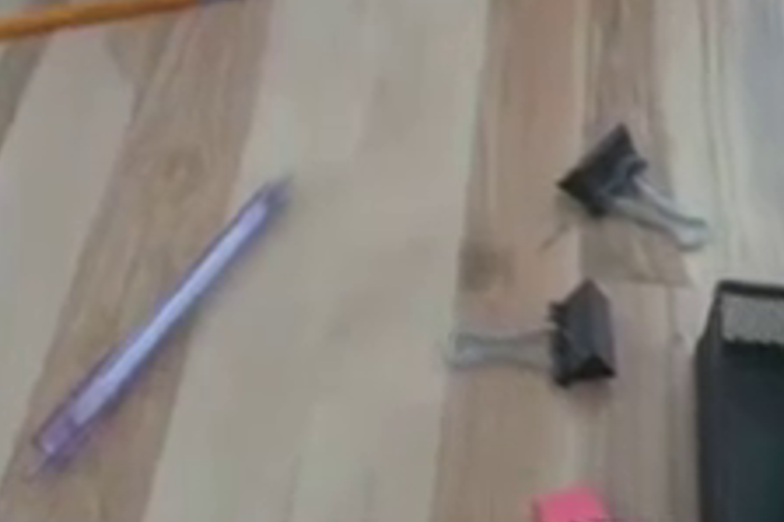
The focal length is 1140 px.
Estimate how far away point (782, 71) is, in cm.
48.8
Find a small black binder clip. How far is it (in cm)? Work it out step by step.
Position in the image: (568, 348)
Endpoints: (448, 351), (611, 328)
Apparent span = sqrt((611 - 448)**2 + (351 - 328)**2) = 165 px
True span ~ 5.6 cm
Distance from the camera = focal length * true span / apparent span = 1140 * 5.6 / 165 = 38.7 cm
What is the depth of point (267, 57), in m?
0.470
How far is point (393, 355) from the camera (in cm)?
39.0
